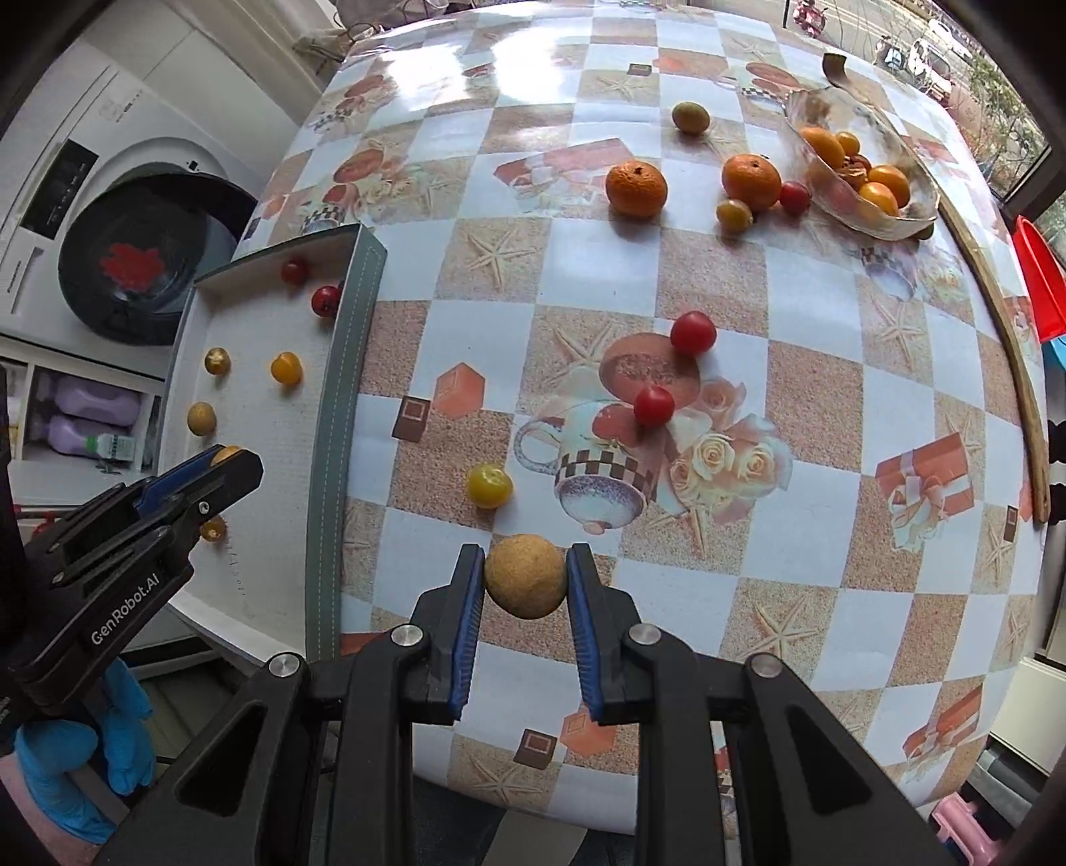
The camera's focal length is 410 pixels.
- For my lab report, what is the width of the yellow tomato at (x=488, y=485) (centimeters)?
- 2.3 cm
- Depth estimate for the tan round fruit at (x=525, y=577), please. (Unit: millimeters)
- 107 mm
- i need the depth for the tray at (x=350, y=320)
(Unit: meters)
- 0.221 m
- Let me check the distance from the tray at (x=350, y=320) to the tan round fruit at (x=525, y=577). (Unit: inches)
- 7.6 in
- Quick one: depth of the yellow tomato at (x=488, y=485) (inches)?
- 7.8 in
